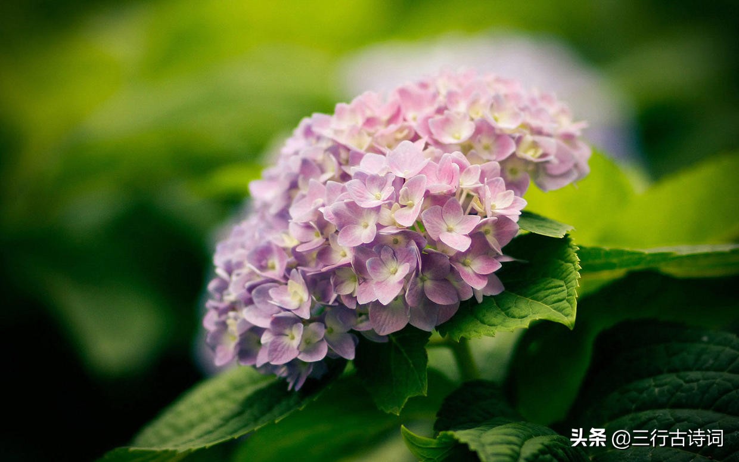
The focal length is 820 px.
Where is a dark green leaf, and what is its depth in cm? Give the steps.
Position in the image: (217, 415)
Opposite edges: (104, 459), (339, 368)
Apparent size = sqrt((339 - 104)^2 + (459 - 368)^2) = 252 px
Physical size ≈ 10.0 cm
Depth = focal length * physical size / apparent size = 820 * 10.0 / 252 = 32.5 cm
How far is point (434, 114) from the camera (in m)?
0.308
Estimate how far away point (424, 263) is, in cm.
27.7
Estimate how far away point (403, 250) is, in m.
0.271
